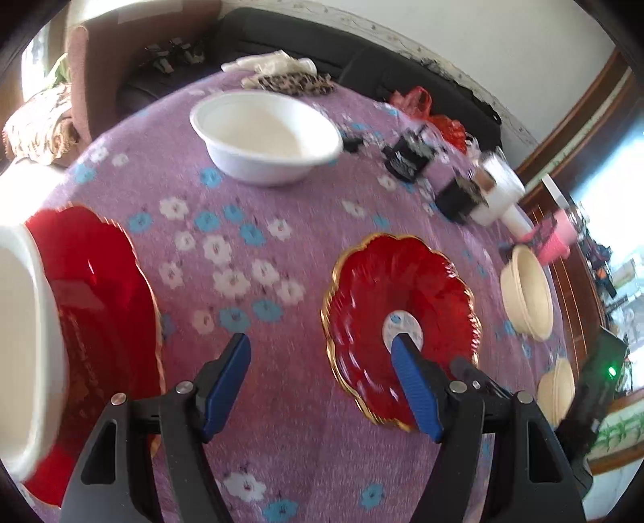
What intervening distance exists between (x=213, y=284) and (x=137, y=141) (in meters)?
0.196

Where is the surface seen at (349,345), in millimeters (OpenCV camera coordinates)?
(18, 49, 157)

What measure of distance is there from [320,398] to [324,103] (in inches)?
17.68

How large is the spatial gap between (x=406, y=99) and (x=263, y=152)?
914mm

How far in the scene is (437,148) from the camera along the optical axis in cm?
31.2

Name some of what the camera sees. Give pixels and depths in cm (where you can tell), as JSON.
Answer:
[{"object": "leopard-print cloth", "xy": [294, 83], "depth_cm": 34.8}, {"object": "dark sofa", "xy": [322, 44]}, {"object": "white bowl", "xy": [266, 135], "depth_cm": 25.2}]

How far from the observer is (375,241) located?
18.9cm

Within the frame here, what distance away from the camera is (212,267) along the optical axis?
17.3 cm

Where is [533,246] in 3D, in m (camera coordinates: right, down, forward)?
(0.370, -0.044, 0.313)

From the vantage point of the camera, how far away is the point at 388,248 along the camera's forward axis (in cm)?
19.5

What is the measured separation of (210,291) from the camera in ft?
0.540

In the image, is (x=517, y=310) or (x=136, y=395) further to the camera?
(x=517, y=310)

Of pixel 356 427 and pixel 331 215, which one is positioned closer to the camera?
pixel 356 427

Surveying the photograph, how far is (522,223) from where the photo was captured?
44.2cm

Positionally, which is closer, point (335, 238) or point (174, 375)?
point (174, 375)

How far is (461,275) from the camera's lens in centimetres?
27.1

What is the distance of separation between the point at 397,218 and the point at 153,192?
258 millimetres

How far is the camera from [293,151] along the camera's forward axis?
0.843 ft
